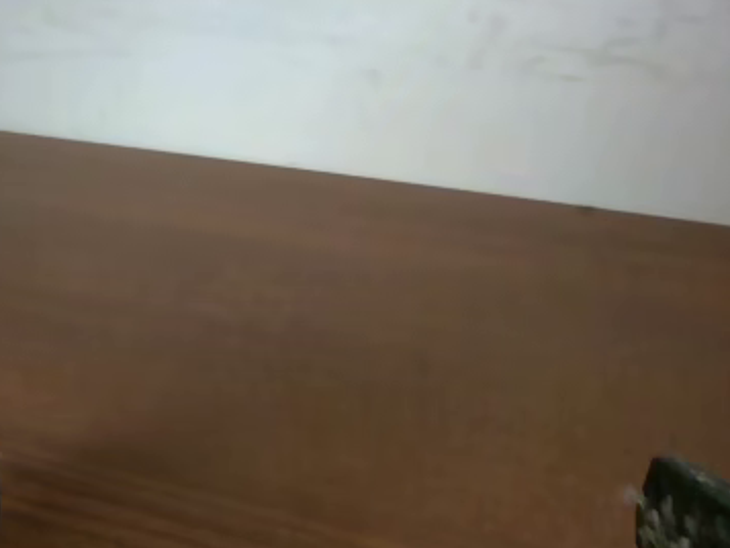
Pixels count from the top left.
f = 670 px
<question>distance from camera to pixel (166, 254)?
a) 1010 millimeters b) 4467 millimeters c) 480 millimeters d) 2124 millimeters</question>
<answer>c)</answer>
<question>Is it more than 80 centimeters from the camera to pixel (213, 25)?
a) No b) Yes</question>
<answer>a)</answer>
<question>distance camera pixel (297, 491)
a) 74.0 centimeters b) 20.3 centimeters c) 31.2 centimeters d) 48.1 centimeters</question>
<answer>c)</answer>
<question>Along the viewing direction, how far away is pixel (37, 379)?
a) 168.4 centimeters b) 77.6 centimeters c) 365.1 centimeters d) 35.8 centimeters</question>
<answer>d)</answer>
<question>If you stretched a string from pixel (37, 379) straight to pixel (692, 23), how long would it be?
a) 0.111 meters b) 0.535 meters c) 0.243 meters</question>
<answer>b)</answer>
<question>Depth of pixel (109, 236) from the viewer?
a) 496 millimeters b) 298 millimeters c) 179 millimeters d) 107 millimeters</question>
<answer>a)</answer>
